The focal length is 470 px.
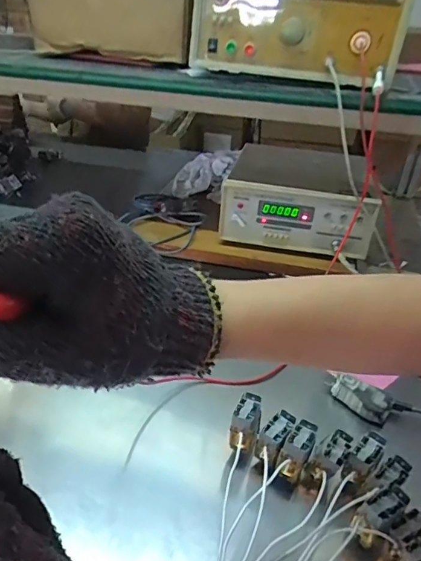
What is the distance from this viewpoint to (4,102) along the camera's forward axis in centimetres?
149.3

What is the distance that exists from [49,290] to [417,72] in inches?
44.67

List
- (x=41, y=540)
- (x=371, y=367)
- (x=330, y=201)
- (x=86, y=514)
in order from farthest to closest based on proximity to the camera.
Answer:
(x=86, y=514) → (x=330, y=201) → (x=371, y=367) → (x=41, y=540)

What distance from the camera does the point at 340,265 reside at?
0.851 meters

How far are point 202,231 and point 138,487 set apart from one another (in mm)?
571

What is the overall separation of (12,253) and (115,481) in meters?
0.949

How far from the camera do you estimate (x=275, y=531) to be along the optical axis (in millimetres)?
439

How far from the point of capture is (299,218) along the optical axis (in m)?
0.863

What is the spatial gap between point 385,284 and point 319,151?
2.605 feet

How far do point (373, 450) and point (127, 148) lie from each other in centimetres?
131.2

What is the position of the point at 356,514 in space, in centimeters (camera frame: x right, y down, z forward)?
(12.8, 20.6, 40.8)

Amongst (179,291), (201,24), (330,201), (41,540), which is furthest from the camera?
(330,201)

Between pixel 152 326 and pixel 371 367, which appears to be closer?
pixel 152 326

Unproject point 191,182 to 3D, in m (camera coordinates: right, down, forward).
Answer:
(-0.046, -0.230, 1.125)

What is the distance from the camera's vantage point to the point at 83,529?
93.1cm

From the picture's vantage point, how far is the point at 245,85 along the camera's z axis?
2.610ft

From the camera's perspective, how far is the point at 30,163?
1230 millimetres

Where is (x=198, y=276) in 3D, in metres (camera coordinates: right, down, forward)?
(-0.007, -0.002, 0.262)

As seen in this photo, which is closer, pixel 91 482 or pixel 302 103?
pixel 302 103

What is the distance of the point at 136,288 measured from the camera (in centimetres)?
20.1

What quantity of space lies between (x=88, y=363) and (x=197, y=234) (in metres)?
0.742

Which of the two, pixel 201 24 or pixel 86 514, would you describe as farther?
pixel 86 514

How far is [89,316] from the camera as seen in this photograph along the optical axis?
0.187 m
